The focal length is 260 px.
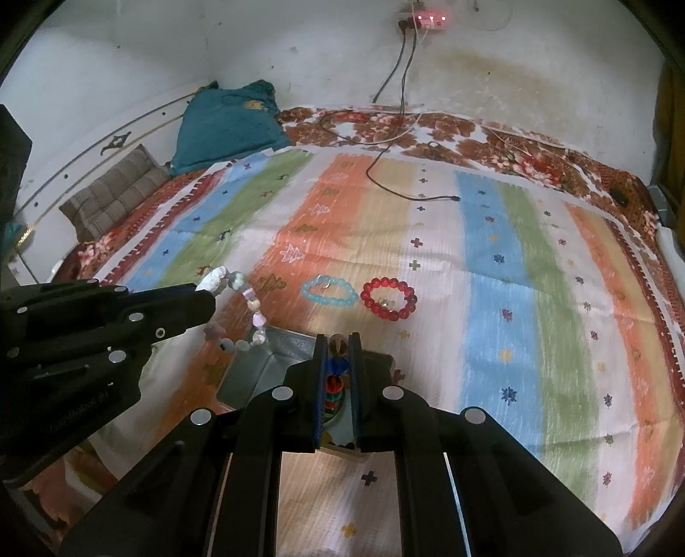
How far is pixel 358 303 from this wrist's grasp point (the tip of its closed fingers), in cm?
21.4

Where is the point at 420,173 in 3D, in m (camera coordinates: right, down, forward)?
(0.190, -0.257, 0.581)

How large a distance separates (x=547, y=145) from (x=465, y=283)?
0.835m

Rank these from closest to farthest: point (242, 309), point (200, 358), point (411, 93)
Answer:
point (200, 358) < point (242, 309) < point (411, 93)

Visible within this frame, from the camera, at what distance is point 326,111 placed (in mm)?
886

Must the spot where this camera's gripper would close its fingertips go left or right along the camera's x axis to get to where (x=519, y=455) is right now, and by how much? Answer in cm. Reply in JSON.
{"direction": "right", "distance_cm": 4.5}

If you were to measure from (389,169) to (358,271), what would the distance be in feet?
1.140

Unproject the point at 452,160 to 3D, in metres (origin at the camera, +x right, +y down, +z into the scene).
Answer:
(0.314, -0.338, 0.646)

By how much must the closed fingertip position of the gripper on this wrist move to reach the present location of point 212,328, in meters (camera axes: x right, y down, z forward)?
(-0.084, -0.006, 0.025)

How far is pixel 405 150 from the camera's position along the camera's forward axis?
0.687m

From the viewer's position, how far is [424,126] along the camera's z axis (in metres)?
0.764

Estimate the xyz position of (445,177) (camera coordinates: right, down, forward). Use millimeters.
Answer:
(250, -248, 568)

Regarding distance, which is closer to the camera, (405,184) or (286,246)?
(286,246)

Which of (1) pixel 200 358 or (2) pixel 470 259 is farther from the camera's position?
(2) pixel 470 259

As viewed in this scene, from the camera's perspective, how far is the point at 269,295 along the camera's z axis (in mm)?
352

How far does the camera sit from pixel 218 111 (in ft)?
2.513

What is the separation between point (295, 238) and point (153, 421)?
1.138 feet

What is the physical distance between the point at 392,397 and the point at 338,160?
2.162ft

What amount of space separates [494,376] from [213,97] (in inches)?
50.35

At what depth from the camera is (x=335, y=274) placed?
0.379 meters

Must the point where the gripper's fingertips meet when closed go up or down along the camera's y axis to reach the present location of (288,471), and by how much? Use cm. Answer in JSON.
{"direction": "down", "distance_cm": 14.7}

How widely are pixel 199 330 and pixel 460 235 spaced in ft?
1.432

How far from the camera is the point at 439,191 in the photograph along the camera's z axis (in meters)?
0.522

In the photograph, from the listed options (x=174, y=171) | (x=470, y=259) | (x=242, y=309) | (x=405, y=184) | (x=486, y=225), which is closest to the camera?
(x=242, y=309)

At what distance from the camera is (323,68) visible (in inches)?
31.24

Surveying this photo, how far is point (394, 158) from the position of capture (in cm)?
64.5

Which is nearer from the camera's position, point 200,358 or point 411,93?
point 200,358
